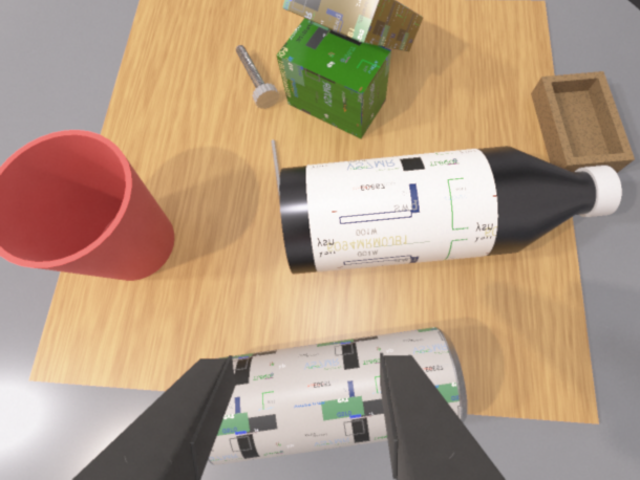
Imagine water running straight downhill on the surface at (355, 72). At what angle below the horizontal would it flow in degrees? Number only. 0
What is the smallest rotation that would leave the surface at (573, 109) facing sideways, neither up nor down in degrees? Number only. 90
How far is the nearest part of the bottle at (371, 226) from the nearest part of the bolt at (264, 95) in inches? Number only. 3.0
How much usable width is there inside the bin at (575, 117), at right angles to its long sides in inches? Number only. 1.3
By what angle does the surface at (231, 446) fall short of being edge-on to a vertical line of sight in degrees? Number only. 49
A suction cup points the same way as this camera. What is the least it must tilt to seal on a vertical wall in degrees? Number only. 72
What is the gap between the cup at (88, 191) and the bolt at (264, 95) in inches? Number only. 4.0
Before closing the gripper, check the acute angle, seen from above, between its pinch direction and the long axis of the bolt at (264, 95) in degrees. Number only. 64
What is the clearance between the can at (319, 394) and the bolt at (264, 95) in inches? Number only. 7.0
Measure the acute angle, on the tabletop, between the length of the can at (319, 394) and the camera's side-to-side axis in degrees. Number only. 7
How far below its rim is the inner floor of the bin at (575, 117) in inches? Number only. 0.5
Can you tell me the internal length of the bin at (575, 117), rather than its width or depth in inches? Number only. 2.4
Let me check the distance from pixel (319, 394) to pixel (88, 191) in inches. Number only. 7.5
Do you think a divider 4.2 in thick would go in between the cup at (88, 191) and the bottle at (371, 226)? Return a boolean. False
